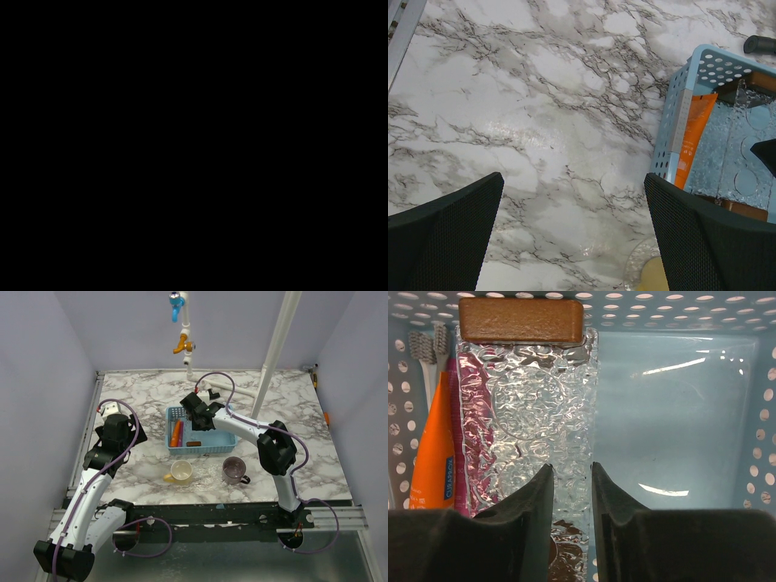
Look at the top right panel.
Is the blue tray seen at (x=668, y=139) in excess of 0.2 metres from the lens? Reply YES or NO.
YES
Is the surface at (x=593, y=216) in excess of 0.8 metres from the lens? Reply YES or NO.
NO
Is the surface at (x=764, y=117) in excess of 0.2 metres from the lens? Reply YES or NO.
YES
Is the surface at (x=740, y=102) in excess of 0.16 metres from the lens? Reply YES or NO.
YES
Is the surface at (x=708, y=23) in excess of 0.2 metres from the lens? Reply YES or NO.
YES
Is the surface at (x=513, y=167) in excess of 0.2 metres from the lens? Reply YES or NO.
YES
